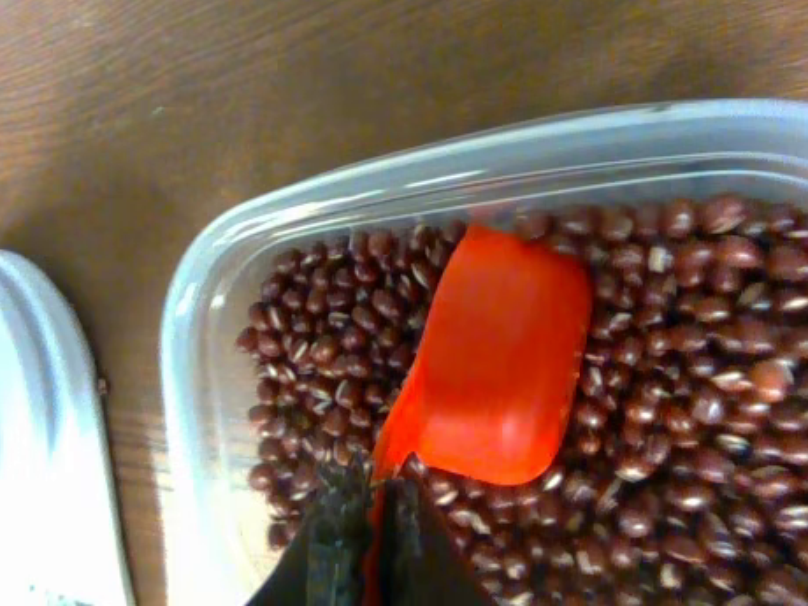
Longest visible extent of the scoop at (478,418)? (Unit: millimetres) Reply in plain English. Around 47 mm, longest side.
Could you estimate how far the scoop at (478,418) is from the camera? (Unit: millimetres) Reply in plain English. Roughly 104 mm.
Check whether the scoop at (478,418) measures more than 58 mm from side to side. Write 1 for yes and 0 for no. 0
